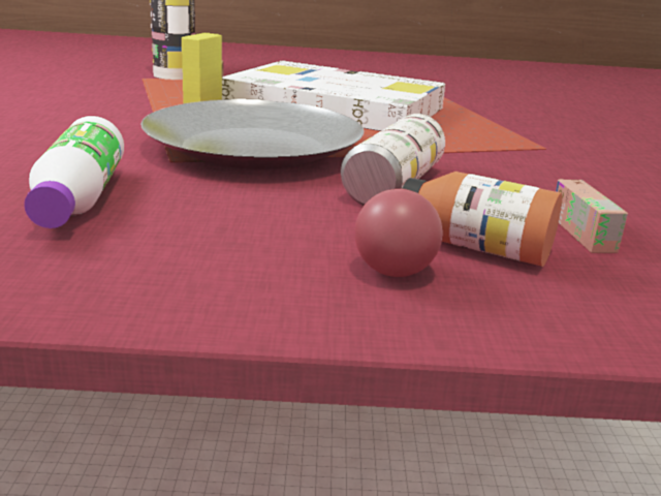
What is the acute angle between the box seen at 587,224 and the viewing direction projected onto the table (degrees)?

8°

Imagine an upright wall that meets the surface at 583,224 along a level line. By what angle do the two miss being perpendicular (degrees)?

90°

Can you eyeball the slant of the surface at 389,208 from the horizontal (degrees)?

37°

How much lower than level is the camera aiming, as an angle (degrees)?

24°

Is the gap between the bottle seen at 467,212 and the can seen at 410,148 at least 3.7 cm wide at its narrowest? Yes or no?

no

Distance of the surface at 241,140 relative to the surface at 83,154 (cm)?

23.2 cm

